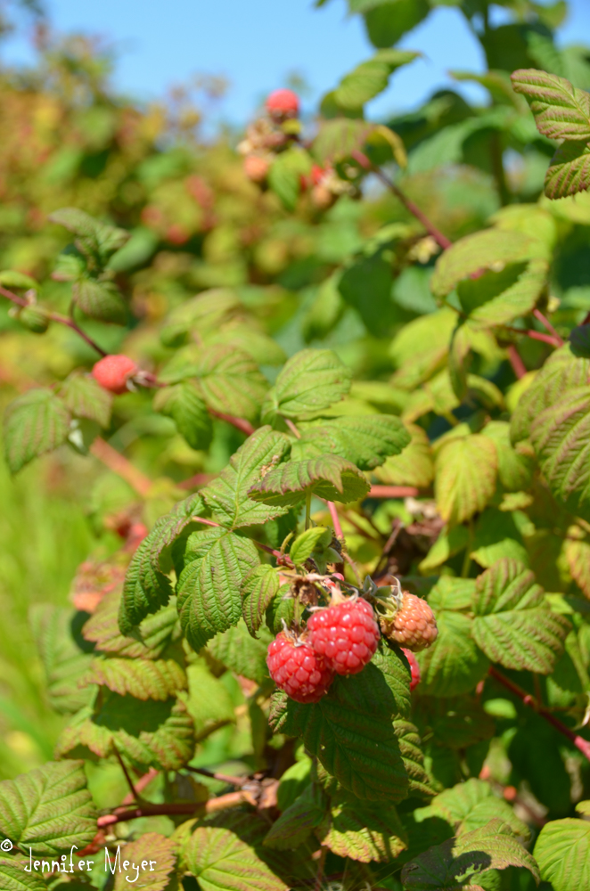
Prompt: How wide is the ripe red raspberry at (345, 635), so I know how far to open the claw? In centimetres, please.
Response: Roughly 2 centimetres

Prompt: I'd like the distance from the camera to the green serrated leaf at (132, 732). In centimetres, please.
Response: Roughly 33 centimetres

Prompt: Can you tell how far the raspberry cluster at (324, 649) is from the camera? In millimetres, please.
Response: Roughly 239 millimetres

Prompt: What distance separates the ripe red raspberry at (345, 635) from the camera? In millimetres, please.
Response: Roughly 239 millimetres

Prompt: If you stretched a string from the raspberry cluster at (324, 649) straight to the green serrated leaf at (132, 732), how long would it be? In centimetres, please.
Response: Roughly 12 centimetres

